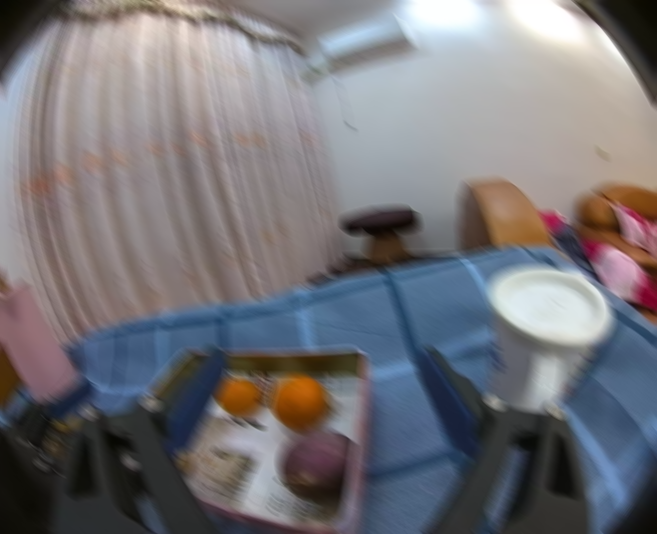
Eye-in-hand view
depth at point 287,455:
12 centimeters
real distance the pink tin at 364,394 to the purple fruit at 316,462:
6 centimeters
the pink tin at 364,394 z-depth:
16 centimeters
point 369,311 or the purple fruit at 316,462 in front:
the purple fruit at 316,462
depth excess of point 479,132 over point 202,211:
34 centimeters
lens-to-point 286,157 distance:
183 centimeters
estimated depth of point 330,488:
10 centimeters
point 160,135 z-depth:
95 centimeters
